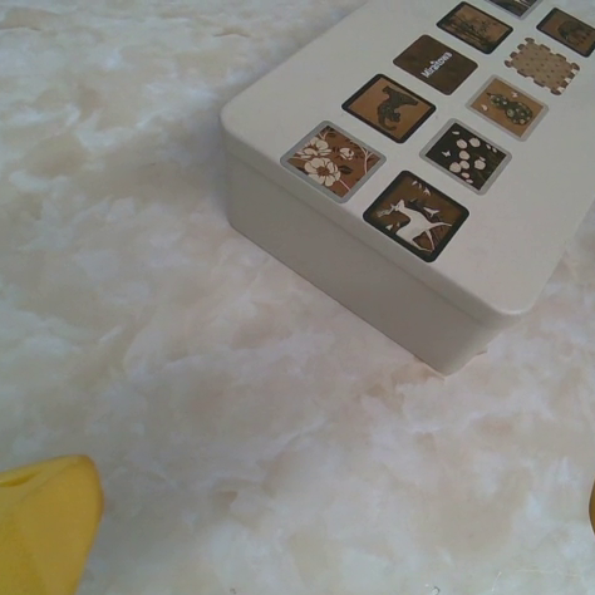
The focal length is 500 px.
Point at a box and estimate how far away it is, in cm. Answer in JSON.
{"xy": [421, 162], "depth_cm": 24.6}
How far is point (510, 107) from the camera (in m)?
0.277
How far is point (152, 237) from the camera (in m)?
0.300
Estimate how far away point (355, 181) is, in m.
0.234
